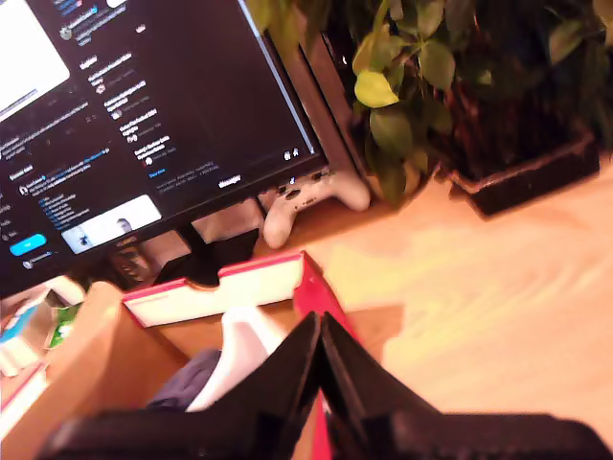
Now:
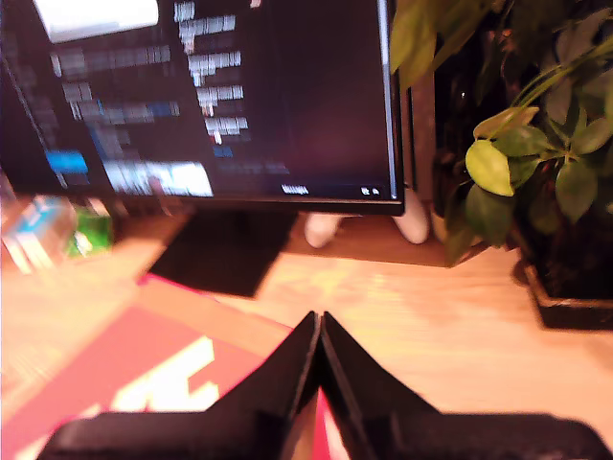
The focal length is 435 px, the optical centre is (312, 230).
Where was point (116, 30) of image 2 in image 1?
[37, 96]
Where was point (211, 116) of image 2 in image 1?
[136, 141]
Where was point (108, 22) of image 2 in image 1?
[29, 92]
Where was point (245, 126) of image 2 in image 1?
[167, 138]
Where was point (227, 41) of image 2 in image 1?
[129, 69]
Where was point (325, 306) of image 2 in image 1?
[295, 284]
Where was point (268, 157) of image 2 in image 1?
[196, 159]
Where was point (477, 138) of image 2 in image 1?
[358, 74]
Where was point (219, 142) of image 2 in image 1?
[150, 163]
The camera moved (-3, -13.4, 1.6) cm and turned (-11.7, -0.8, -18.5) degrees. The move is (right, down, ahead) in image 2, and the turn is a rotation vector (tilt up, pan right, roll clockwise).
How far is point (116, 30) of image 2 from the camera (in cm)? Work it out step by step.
In image 1: (37, 96)
Lens distortion: small
Without the rotation = (37, 96) rotated by (11.7, 0.8, 18.5) degrees = (93, -98)
Disparity in y = -98 − 30 = -128 px
Pixels from centre = -98 − 230 = -328 px
Depth = (focal length × move down − pixels from centre × move ahead) ÷ disparity = (435 × (-13.4) − (-328) × 1.6) ÷ (-128) = (-5829 − (-524.8)) ÷ (-128) = -5304.2 ÷ (-128) = 41.4 cm
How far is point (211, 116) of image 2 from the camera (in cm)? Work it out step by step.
In image 1: (136, 141)
Lens distortion: small
Without the rotation = (136, 141) rotated by (11.7, 0.8, 18.5) degrees = (184, -11)
Disparity in y = -11 − 116 = -127 px
Pixels from centre = -11 − 230 = -241 px
Depth = (focal length × move down − pixels from centre × move ahead) ÷ disparity = (435 × (-13.4) − (-241) × 1.6) ÷ (-127) = (-5829 − (-385.6)) ÷ (-127) = -5443.4 ÷ (-127) = 42.9 cm
